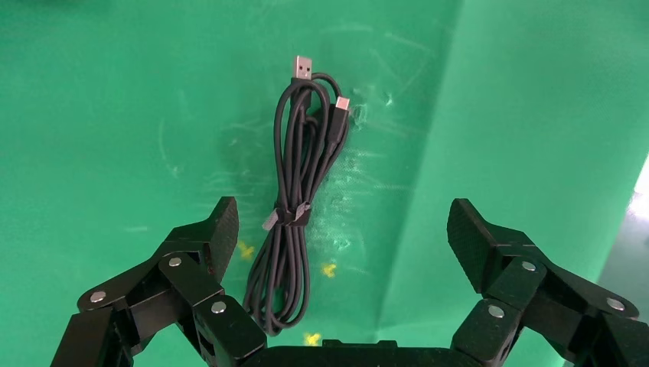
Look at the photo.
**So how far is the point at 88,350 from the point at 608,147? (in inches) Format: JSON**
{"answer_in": 12.4}

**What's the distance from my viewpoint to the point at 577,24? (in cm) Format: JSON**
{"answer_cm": 22.1}

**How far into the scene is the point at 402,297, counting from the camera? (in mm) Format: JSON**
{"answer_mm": 263}

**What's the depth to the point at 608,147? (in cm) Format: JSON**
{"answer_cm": 23.9}

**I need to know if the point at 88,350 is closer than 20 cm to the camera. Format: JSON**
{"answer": true}

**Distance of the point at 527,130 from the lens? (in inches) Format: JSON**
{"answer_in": 9.3}

